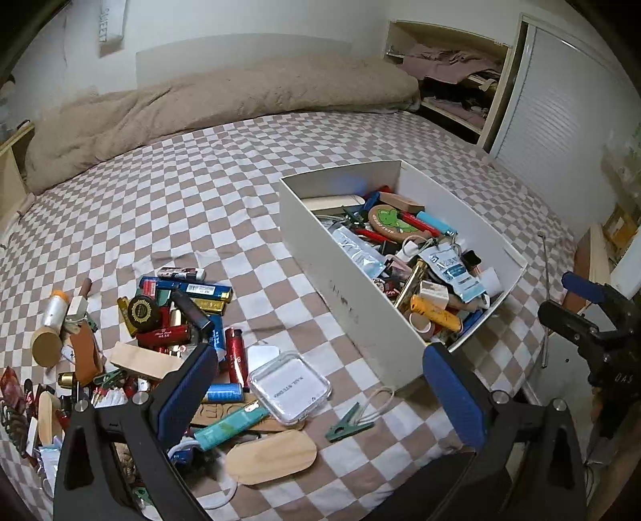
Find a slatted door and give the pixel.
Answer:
(561, 108)

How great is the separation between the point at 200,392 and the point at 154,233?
428 millimetres

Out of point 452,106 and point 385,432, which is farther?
point 452,106

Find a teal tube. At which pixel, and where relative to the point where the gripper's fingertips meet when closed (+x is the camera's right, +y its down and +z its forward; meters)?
[230, 427], offset (-0.087, 0.118, 0.071)

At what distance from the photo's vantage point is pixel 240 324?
12.04 inches

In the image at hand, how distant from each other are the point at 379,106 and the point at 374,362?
1.18m

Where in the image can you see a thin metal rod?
(547, 272)

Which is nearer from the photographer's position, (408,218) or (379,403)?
(379,403)

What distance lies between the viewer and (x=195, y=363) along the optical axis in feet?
0.29

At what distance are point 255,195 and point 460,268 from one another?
407 millimetres

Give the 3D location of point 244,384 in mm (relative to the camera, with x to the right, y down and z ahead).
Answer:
(-82, 122, 246)

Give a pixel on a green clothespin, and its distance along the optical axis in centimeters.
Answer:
(343, 423), 22.4 centimeters

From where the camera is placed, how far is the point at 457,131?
0.99m

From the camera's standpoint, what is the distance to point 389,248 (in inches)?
13.38

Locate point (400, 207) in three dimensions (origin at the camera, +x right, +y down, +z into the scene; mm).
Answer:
(144, -119, 405)

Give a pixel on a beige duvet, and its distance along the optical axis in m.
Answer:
[224, 100], 0.714 m

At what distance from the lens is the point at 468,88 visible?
2.875ft

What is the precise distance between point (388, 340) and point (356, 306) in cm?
5.3

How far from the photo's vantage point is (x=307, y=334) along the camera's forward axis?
1.001 ft

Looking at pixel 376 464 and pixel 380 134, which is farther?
pixel 380 134

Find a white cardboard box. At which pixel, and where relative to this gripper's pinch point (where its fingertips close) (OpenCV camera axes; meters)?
[353, 305], offset (0.038, -0.002, 0.136)

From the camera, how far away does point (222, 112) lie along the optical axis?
0.73 meters

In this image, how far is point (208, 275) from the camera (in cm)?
34.6
